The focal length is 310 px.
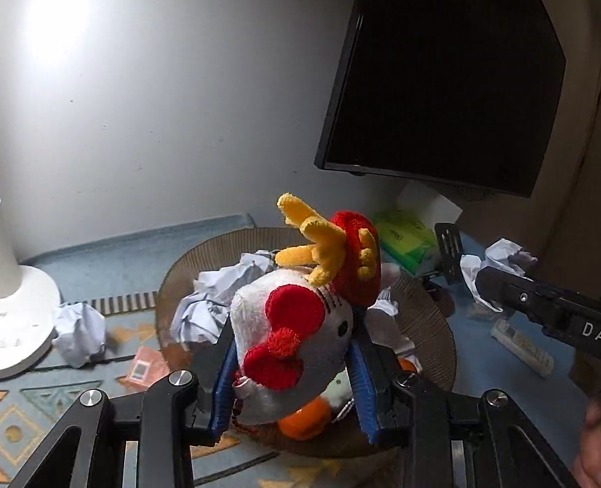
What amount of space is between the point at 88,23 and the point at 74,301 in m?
0.30

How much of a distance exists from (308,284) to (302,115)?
1.190 feet

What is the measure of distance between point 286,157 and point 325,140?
0.388ft

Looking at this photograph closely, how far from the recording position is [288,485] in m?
0.18

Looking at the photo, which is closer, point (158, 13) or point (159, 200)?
point (158, 13)

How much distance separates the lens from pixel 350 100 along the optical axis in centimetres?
29.5

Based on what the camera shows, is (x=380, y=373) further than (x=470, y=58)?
No

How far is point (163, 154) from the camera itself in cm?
32.7

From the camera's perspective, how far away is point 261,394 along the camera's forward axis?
0.09 m

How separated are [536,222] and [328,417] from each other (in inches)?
65.25

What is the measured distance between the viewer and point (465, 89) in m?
0.38

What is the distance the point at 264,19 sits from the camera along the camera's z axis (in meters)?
0.30

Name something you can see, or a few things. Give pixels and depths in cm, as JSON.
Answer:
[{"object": "orange fruit", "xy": [302, 421], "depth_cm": 18.7}, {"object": "small pink card", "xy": [144, 364], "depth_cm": 22.0}, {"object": "dark screen", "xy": [440, 59], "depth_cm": 32.1}, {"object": "white plush toy", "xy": [291, 337], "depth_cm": 7.4}, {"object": "round woven tray", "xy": [438, 337], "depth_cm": 26.6}]

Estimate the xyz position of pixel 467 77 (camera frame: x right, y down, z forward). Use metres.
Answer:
(0.255, -0.252, 0.366)

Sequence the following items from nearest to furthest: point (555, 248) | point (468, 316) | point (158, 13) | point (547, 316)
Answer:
1. point (547, 316)
2. point (158, 13)
3. point (468, 316)
4. point (555, 248)

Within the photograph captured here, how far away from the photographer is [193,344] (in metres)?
0.22

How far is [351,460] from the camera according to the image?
0.21 meters

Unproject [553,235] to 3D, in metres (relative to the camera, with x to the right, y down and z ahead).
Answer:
(1.876, -0.061, 1.693)
